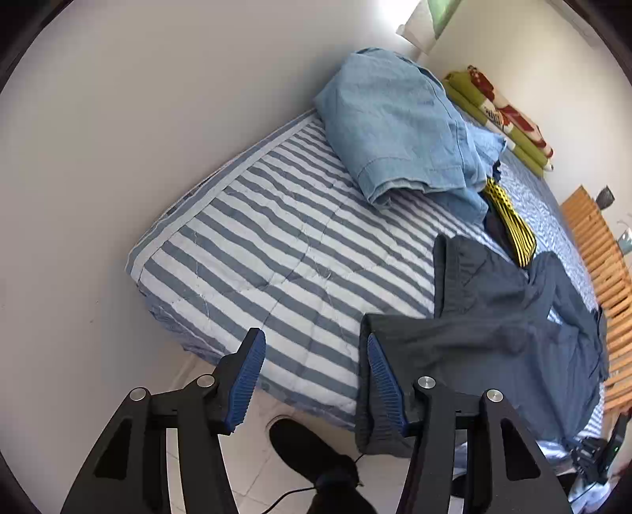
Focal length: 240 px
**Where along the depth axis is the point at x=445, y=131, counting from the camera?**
25.4 centimeters.

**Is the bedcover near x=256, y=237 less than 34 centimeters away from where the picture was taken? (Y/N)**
Y.

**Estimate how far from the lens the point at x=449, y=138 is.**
25.6 centimeters.

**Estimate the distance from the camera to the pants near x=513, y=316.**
20.5 centimeters.

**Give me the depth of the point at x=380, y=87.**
25.2 centimeters.

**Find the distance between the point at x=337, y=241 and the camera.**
21.2 centimeters.

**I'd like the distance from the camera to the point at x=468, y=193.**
26.5 centimeters.

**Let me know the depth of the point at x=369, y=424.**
13.7 centimeters.

